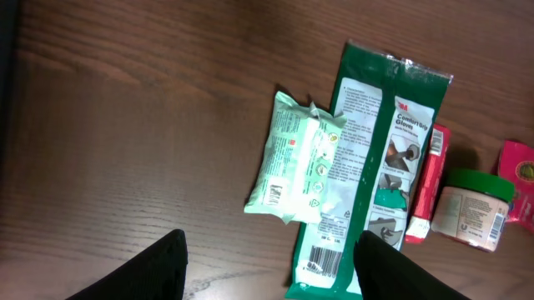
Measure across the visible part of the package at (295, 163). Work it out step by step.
Actual span ≈ 12.6 cm
Opposite edges: (281, 218), (312, 104)
Apparent span = √((312 − 281)² + (218 − 104)²) = 118 px
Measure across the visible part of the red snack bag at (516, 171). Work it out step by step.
Actual span ≈ 11.3 cm
Opposite edges: (516, 142), (516, 221)
Apparent span = 221 − 142 = 79 px
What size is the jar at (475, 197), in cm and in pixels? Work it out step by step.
Actual span ≈ 8.0 cm
Opposite edges: (462, 240), (484, 173)
Apparent span = √((484 − 462)² + (240 − 173)²) = 71 px
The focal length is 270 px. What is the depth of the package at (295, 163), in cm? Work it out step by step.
Depth = focal length × actual span / apparent span = 270 × 12.6 / 118 = 28.8 cm
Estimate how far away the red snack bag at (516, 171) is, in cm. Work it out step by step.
Depth = focal length × actual span / apparent span = 270 × 11.3 / 79 = 38.6 cm
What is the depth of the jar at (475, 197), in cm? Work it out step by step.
Depth = focal length × actual span / apparent span = 270 × 8.0 / 71 = 30.4 cm
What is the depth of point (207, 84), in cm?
28.5
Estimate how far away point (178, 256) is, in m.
0.089
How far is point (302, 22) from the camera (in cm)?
30.7
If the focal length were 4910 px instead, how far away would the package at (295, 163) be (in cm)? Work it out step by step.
Depth = focal length × actual span / apparent span = 4910 × 12.6 / 118 = 524.3 cm
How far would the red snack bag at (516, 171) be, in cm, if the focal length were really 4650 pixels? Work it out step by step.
Depth = focal length × actual span / apparent span = 4650 × 11.3 / 79 = 665.1 cm
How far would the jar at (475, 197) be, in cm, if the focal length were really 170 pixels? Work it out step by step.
Depth = focal length × actual span / apparent span = 170 × 8.0 / 71 = 19.2 cm
